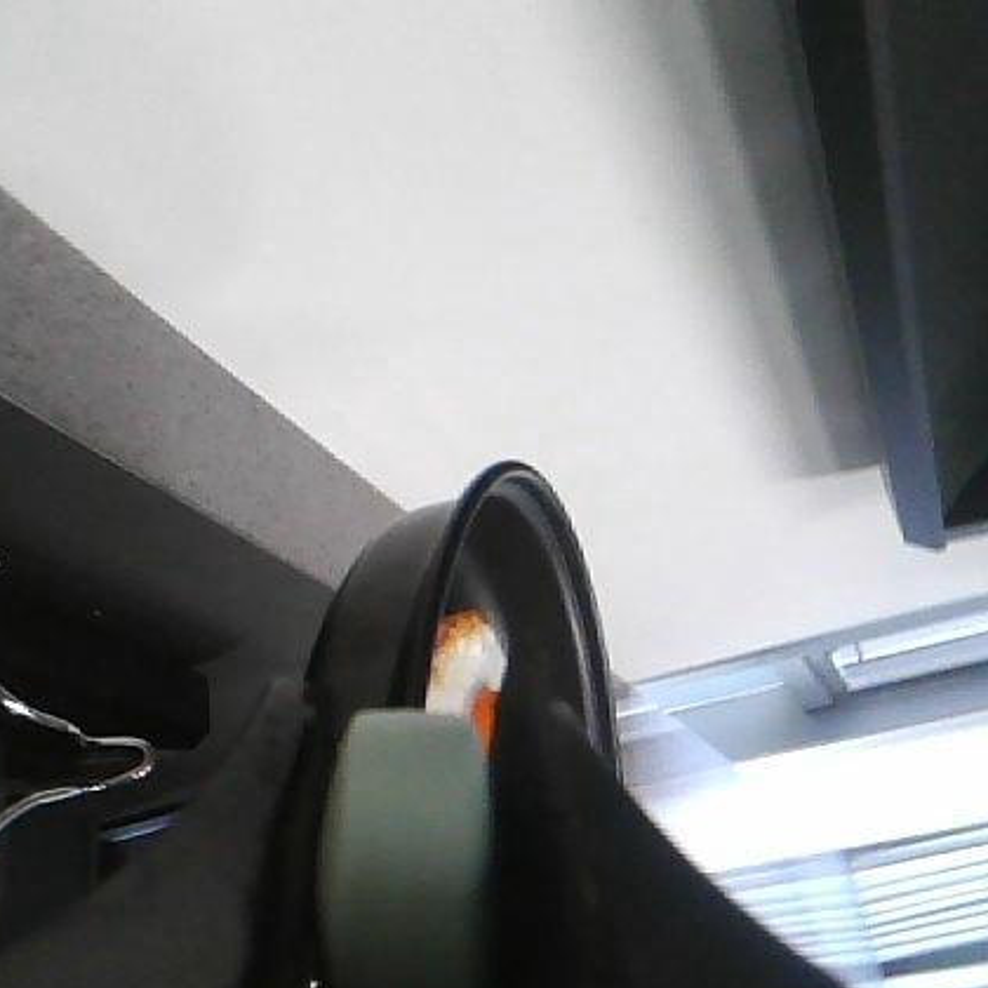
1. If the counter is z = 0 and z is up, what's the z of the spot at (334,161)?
0.127 m.
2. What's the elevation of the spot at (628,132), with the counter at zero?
0.244 m.
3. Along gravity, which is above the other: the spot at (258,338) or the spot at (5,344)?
The spot at (258,338).
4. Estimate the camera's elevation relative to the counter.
0.286 m.
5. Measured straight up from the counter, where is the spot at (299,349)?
0.040 m.
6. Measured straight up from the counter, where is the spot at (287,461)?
0.000 m.
